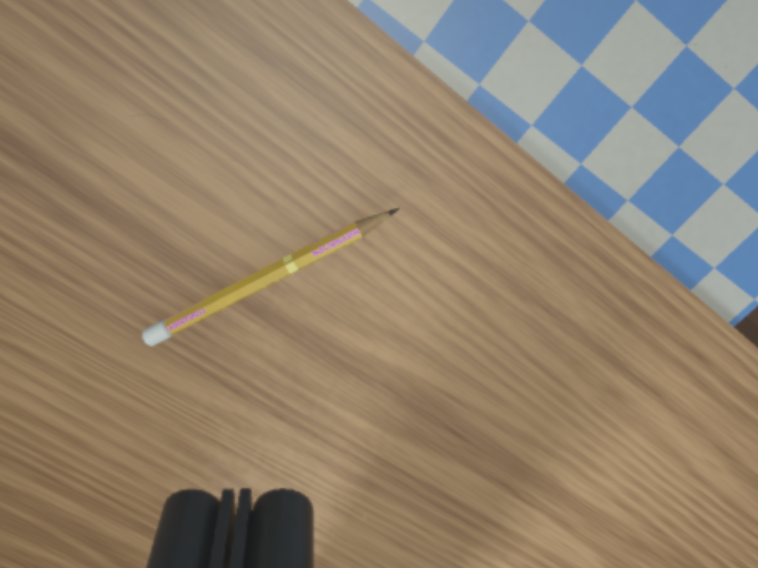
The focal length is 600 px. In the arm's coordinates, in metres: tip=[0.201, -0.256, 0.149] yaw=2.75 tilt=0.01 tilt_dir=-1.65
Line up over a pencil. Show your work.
Pencil: pixel (264, 279)
Where the gripper would land: (275, 264)
Gap right in the picture ≈ -0.004 m
Gap up in the picture ≈ -0.005 m
Picture right, in the arm's axes = (cos(yaw), sin(yaw)) = (cos(2.75), sin(2.75)) = (-0.924, 0.382)
Picture up, in the arm's axes = (-sin(yaw), cos(yaw)) = (-0.382, -0.924)
Move = gap right × picture right + gap up × picture up = -0.004 × (-0.924, 0.382) + (-0.005) × (-0.382, -0.924) = (0.006, 0.003) m
Goal = tip + move = (0.201, -0.256) + (0.006, 0.003) = (0.207, -0.253) m
Length of the move = √(0.006² + 0.003²) = 0.007 m
Lined up already (within 0.02 m)? 0.007 < 0.02, so yes
